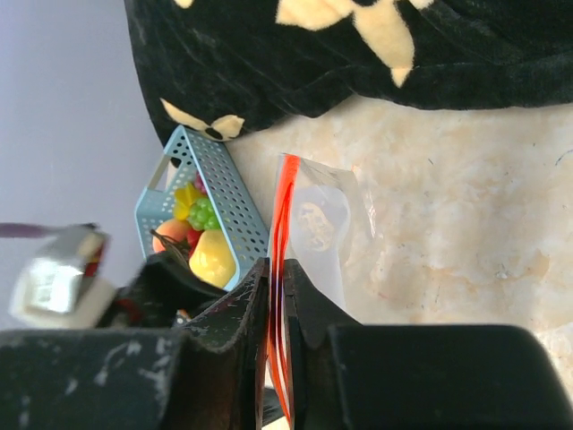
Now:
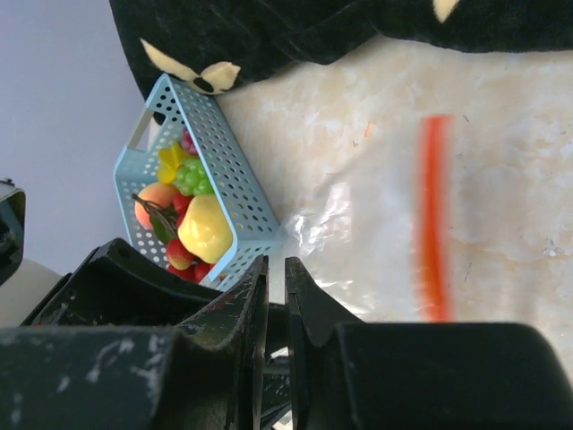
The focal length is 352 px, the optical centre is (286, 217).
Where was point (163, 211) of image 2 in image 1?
[177, 245]
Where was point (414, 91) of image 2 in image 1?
[388, 139]
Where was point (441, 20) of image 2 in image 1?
[398, 85]
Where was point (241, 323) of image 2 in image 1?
on the gripper
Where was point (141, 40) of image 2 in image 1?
[161, 99]
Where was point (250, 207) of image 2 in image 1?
[252, 240]
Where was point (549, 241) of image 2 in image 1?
[501, 265]
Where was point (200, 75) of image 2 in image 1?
[211, 126]
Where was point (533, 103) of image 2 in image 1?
[482, 149]
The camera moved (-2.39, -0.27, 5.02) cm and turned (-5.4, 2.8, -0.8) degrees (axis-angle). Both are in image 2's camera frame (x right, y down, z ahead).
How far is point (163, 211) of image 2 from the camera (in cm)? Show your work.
Same point in image 1: (177, 245)
Lens distortion: small
Corrected for the turn = (177, 245) rotated by (5.4, -2.8, 0.8) degrees = (158, 210)
Shift in x = 158 - 163 = -5 px, too small to triangulate
Estimated depth: about 47.8 cm
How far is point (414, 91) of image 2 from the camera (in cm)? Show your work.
Same point in image 1: (388, 139)
Lens distortion: small
Corrected for the turn = (388, 139) rotated by (5.4, -2.8, 0.8) degrees = (373, 106)
Shift in x = 373 - 414 = -41 px
Pixels from centre = 373 - 286 = 87 px
Depth = (focal length * move right - pixels from centre * move ahead) / shift = (352 * (-2.39) - 87 * 5.02) / (-41) = (-841.28 - 436.74) / (-41) = -1278.02 / (-41) = 31.2 cm
